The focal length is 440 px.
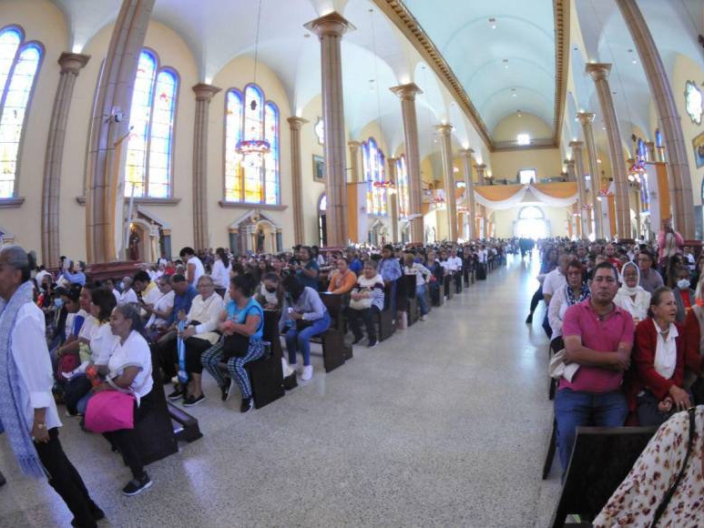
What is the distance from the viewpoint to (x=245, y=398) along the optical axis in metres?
3.84

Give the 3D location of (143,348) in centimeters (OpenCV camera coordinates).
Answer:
(-131, 53, 279)

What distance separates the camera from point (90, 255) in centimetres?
702

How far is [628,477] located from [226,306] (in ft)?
12.7

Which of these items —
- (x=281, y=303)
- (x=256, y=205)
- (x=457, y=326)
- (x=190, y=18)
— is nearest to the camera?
(x=281, y=303)

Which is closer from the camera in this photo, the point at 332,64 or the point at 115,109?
the point at 115,109

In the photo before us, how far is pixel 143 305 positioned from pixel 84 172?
1220 centimetres

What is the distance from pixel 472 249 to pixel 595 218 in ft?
29.5

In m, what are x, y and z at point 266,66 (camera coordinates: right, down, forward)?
(-4.10, -9.44, 21.19)

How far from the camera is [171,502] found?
98.0 inches

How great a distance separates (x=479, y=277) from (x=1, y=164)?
51.0 ft

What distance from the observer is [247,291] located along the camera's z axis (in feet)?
12.8

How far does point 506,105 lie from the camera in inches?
1573

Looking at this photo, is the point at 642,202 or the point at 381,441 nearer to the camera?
the point at 381,441

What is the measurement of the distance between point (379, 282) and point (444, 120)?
1869 cm

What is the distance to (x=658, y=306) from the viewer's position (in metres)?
2.33

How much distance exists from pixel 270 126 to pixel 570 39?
1350 cm

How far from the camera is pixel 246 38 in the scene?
59.4 ft

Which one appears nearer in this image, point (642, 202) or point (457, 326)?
point (457, 326)

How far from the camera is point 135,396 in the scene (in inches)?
107

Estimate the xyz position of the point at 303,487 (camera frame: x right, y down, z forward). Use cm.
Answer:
(-28, 130, 257)

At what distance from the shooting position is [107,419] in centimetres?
254

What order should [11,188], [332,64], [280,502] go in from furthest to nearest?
1. [11,188]
2. [332,64]
3. [280,502]
